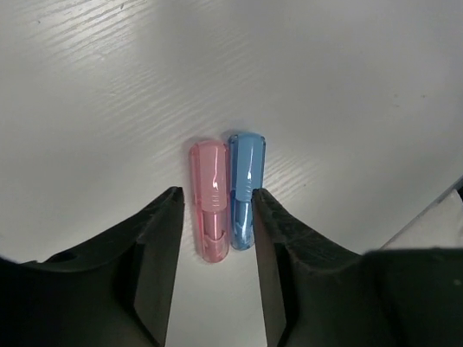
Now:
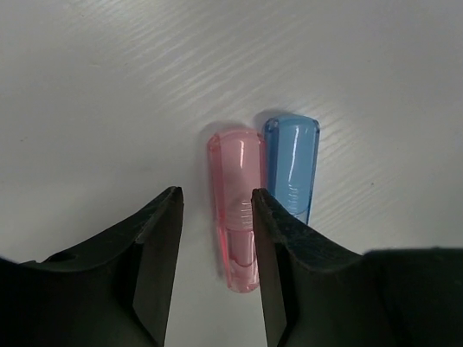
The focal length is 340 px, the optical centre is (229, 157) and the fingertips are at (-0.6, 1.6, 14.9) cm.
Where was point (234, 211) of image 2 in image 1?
[208, 197]
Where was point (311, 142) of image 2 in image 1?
[260, 152]
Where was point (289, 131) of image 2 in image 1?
[245, 143]
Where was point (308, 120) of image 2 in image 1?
[258, 136]
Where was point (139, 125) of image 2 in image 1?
[142, 136]
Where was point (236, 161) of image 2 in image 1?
[210, 162]
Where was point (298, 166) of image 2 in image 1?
[251, 168]
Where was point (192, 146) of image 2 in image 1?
[178, 152]
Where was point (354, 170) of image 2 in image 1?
[289, 174]
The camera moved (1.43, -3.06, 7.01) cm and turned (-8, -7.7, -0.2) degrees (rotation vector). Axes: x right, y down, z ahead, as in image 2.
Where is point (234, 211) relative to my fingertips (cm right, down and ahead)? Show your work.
In image 1: (208, 197)
Lens distortion: small
With the camera's turn undone = (208, 197) rotated by (8, 7.7, 0.2) degrees = (254, 149)
Shift in y = 149 - 211 = -62 px
Pixels from centre = 149 - 157 = -8 px
Depth = (focal length * move down - pixels from centre * move ahead) / shift = (340 * (-3.06) - (-8) * 7.01) / (-62) = (-1040.4 - (-56.08)) / (-62) = -984.32 / (-62) = 15.9 cm
Right of the camera = (x - centre x) * depth / focal length = (234 - 229) * 15.9 / 340 = 0.2 cm
Down from the camera = (y - centre y) * depth / focal length = (211 - 157) * 15.9 / 340 = 2.5 cm
Offset = (right, down, depth) - fingertips = (0.2, 2.5, 15.9) - (-0.6, 1.6, 14.9) = (0.8, 0.9, 1.0) cm
Would the fingertips close on that exact spot? maybe
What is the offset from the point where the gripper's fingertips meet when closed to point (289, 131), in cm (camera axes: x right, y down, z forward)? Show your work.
In image 1: (245, 143)
Lens distortion: small
With the camera's turn undone = (245, 143) rotated by (8, 7.7, 0.2) degrees = (292, 94)
Shift in y = 94 - 131 = -37 px
Pixels from centre = 94 - 157 = -63 px
Depth = (focal length * move down - pixels from centre * move ahead) / shift = (340 * (-3.06) - (-63) * 7.01) / (-37) = (-1040.4 - (-441.63)) / (-37) = -598.77 / (-37) = 16.2 cm
Right of the camera = (x - centre x) * depth / focal length = (289 - 229) * 16.2 / 340 = 2.9 cm
Down from the camera = (y - centre y) * depth / focal length = (131 - 157) * 16.2 / 340 = -1.2 cm
Offset = (right, down, depth) - fingertips = (2.9, -1.2, 16.2) - (-0.6, 1.6, 14.9) = (3.5, -2.8, 1.3) cm
Would the fingertips close on that exact spot? no
